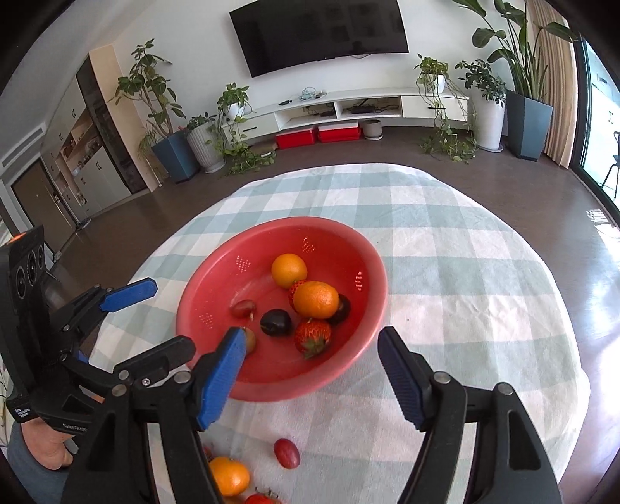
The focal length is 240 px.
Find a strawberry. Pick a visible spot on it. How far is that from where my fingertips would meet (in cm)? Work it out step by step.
Where the fingertips would meet: pixel (312, 335), depth ≈ 12.9 cm
Strawberry: pixel (313, 333), depth ≈ 19.3 cm
Ahead = object depth − fingertip depth = 19.3 − 12.9 = 6.4 cm
Right of the fingertips ≈ 0.1 cm
Down from the fingertips ≈ 1.6 cm
Total distance = √(ahead² + right² + down²) = √(6.4² + 0.1² + 1.6²) = 6.6 cm
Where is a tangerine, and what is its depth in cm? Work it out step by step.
Location: (315, 300)
Edges: (293, 297), (338, 301)
Size in pixels = √((338 − 293)² + (301 − 297)²) = 45 px
Real size ≈ 3.8 cm
Depth = focal length × real size ÷ size in pixels = 240 × 3.8 ÷ 45 = 20.3 cm
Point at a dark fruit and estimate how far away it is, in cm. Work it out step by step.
Location: (276, 322)
Edges: (260, 323), (291, 321)
Size in pixels = √((291 − 260)² + (323 − 321)²) = 31 px
Real size ≈ 3.0 cm
Depth = focal length × real size ÷ size in pixels = 240 × 3.0 ÷ 31 = 23.2 cm
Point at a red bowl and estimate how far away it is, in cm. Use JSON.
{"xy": [339, 256], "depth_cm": 24.2}
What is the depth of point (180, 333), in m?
0.187
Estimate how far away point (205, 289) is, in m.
0.238
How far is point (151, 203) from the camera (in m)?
2.163
